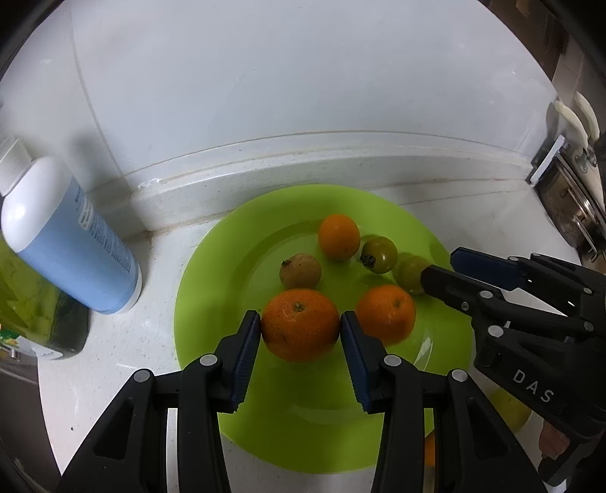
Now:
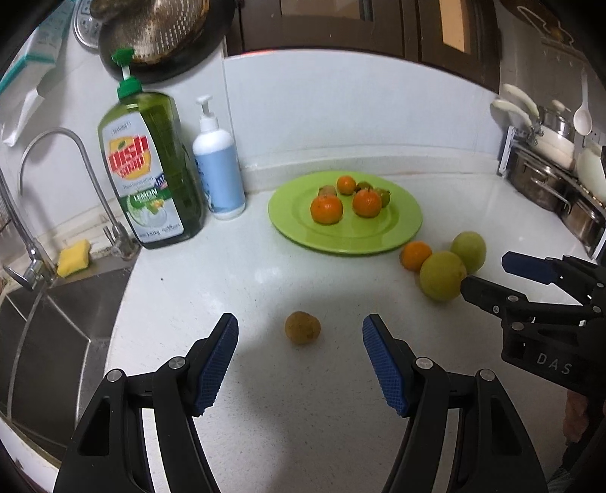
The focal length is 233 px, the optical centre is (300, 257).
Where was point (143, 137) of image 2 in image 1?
out of view
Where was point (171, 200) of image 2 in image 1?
[20, 337]
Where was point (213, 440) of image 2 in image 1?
out of view
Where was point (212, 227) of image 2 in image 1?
[101, 326]
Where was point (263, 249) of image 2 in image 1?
hidden
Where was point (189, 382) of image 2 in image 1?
on the gripper
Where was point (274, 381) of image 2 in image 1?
out of view
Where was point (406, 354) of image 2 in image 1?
on the gripper
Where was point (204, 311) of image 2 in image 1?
out of view
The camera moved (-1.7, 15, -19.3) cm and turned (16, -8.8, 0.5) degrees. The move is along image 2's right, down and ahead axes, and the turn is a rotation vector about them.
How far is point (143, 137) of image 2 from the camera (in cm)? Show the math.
Match in image 1: out of view, so can't triangulate
Depth by eye ≈ 19.9 cm
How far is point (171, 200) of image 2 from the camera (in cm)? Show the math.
Match in image 1: (20, 337)
Lens distortion: too large to triangulate
Depth by eye ≈ 26.4 cm
